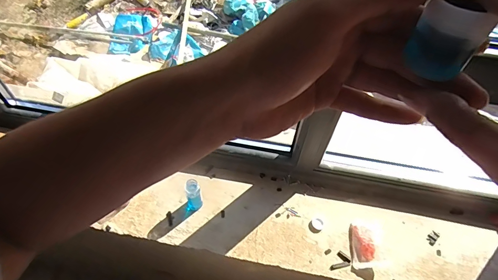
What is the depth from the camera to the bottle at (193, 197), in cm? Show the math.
Opposite edges: (192, 179), (195, 211)
Real size across the view ≈ 7.9 cm
Size in the image = √((195 − 192)² + (211 − 179)²) = 32 px
Focal length ≈ 330 px
Depth = focal length × real size ÷ size in the image = 330 × 7.9 ÷ 32 = 81.5 cm
